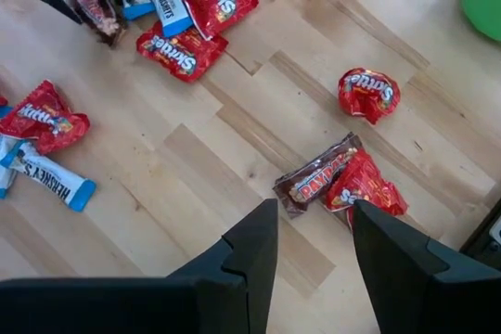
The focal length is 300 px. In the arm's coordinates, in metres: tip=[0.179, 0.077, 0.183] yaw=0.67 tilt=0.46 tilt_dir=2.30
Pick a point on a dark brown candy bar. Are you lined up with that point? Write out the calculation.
Dark brown candy bar: at (302, 185)
Where the gripper would land: (310, 202)
Gap right in the picture ≈ -0.007 m
Gap up in the picture ≈ 0.017 m
Picture right, in the arm's axes = (cos(yaw), sin(yaw)) = (cos(0.67), sin(0.67)) = (0.784, 0.621)
Picture up, in the arm's axes = (-sin(yaw), cos(yaw)) = (-0.621, 0.784)
Move = gap right * picture right + gap up * picture up = -0.007 * (0.784, 0.621) + 0.017 * (-0.621, 0.784) = (-0.016, 0.009) m
Goal = tip + move = (0.179, 0.077) + (-0.016, 0.009) = (0.163, 0.086) m
Distance to move = sqrt((-0.016)^2 + 0.009^2) = 0.018 m
Lined up (within 0.02 m)? 0.018 < 0.02, so yes
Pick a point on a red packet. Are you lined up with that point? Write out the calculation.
Red packet: at (186, 54)
Where the gripper would land: (310, 202)
Gap right in the picture ≈ -0.131 m
Gap up in the picture ≈ 0.156 m
Picture right, in the arm's axes = (cos(yaw), sin(yaw)) = (cos(0.67), sin(0.67)) = (0.784, 0.621)
Picture up, in the arm's axes = (-sin(yaw), cos(yaw)) = (-0.621, 0.784)
Move = gap right * picture right + gap up * picture up = -0.131 * (0.784, 0.621) + 0.156 * (-0.621, 0.784) = (-0.200, 0.041) m
Goal = tip + move = (0.179, 0.077) + (-0.200, 0.041) = (-0.021, 0.118) m
Distance to move = sqrt((-0.200)^2 + 0.041^2) = 0.204 m
Lined up (within 0.02 m)? 0.204 >= 0.02, so no
